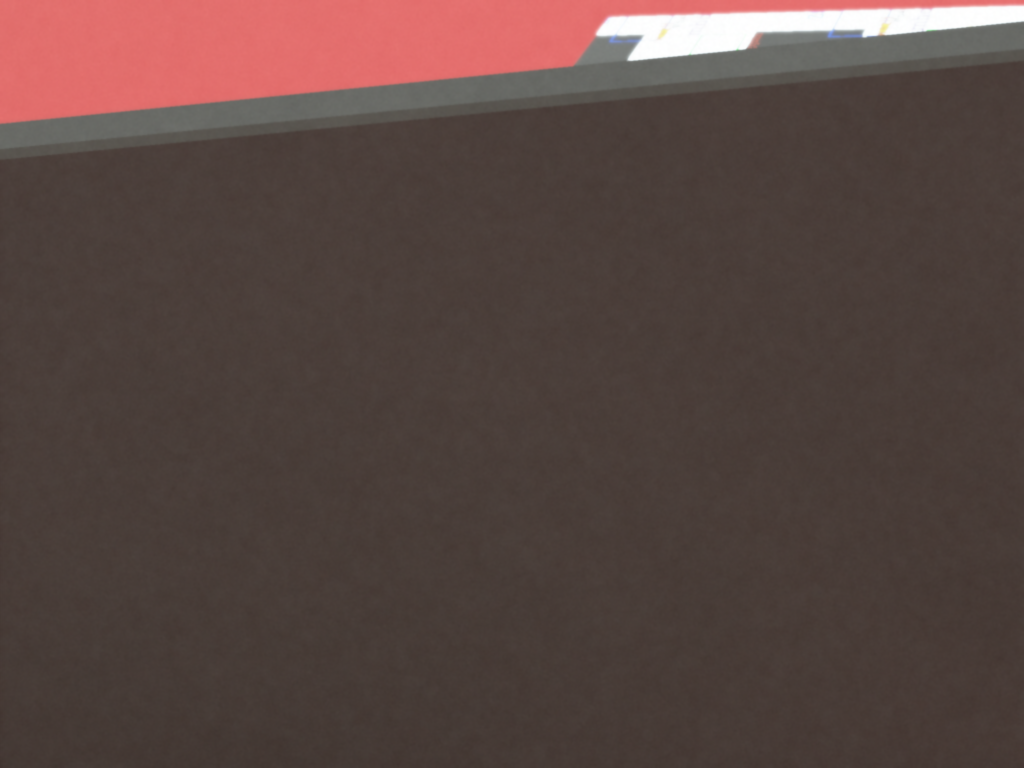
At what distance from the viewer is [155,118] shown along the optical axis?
0.29m

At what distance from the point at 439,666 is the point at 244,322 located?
76mm

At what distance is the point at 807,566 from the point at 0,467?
0.401 ft

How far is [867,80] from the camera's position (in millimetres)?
268

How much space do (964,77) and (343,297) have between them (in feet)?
0.29

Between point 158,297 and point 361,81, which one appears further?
point 361,81

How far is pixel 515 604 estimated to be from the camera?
341mm

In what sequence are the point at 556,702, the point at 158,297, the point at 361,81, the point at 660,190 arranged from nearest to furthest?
the point at 660,190
the point at 158,297
the point at 556,702
the point at 361,81

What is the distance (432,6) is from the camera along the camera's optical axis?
88.9 centimetres

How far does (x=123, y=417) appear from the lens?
322 millimetres

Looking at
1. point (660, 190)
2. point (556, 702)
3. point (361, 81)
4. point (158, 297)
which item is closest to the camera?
point (660, 190)

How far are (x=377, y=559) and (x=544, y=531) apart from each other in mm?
27

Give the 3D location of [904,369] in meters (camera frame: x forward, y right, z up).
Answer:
(0.299, 0.053, 0.002)

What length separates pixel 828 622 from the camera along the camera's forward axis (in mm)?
336

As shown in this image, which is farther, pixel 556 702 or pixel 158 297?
pixel 556 702

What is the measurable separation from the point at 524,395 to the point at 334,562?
4.8cm

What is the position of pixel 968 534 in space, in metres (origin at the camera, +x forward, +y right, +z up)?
(0.320, 0.066, -0.022)

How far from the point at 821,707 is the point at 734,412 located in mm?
66

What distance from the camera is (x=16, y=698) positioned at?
371 millimetres

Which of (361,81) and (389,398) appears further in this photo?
(361,81)

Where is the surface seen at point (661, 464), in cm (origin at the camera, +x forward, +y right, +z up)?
(31.7, 2.2, -1.2)

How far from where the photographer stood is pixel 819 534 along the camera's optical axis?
0.32m

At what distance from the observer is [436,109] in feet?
0.91
